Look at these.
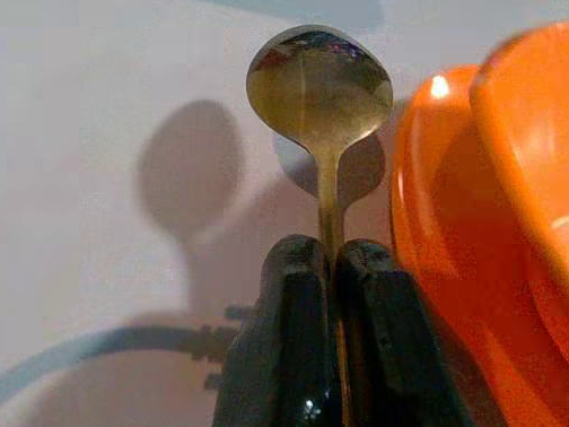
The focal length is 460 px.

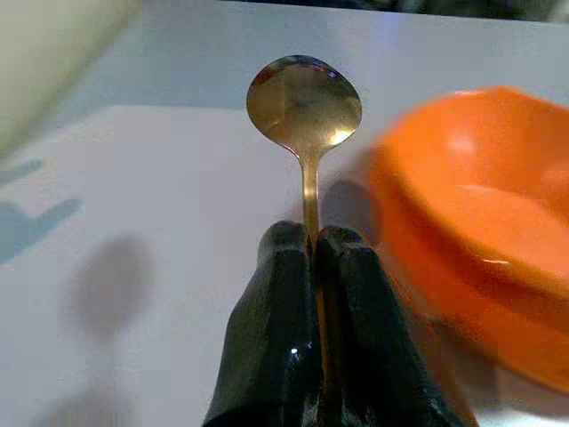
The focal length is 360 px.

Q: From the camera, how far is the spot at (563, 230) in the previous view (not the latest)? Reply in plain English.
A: 13.5 centimetres or so.
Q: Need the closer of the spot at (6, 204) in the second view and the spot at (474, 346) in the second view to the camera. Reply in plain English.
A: It looks like the spot at (474, 346) in the second view is nearer.
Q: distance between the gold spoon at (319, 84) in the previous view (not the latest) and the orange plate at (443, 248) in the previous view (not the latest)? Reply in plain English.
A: Roughly 5.9 centimetres.
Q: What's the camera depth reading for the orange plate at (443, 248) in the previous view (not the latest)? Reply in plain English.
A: The camera is 13.1 centimetres from the orange plate at (443, 248) in the previous view (not the latest).
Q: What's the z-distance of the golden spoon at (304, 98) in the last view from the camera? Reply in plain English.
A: Close to 12.7 centimetres.
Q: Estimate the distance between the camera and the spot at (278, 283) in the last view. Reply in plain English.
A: Maybe 6.8 centimetres.
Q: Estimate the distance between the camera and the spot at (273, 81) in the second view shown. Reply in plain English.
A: Around 12.7 centimetres.
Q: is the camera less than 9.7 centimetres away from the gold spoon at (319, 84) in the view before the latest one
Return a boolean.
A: False
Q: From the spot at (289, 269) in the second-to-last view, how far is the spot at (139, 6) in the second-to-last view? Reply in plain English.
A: I get 14.4 centimetres.
